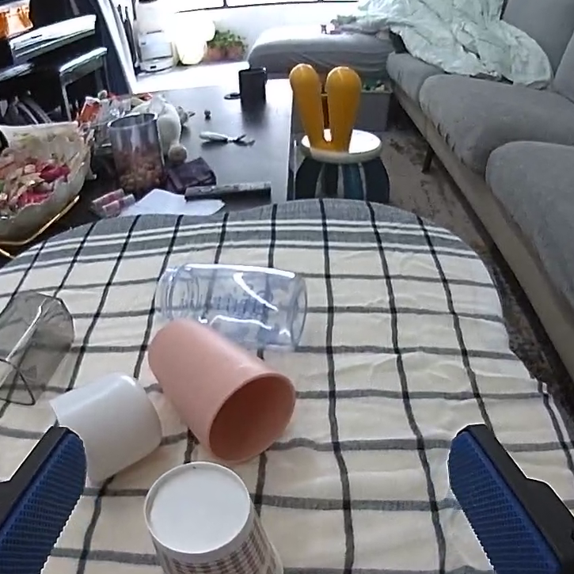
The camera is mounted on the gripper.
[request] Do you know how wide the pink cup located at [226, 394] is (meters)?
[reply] About 0.064 m
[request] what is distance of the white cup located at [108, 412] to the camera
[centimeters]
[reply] About 30.7 cm
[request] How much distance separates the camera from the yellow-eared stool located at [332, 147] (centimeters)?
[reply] About 143.6 cm
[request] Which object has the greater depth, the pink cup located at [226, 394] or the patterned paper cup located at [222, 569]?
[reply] The pink cup
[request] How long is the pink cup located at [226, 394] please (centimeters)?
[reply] About 11.8 cm
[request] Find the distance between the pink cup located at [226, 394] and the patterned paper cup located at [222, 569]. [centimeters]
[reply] About 11.6 cm
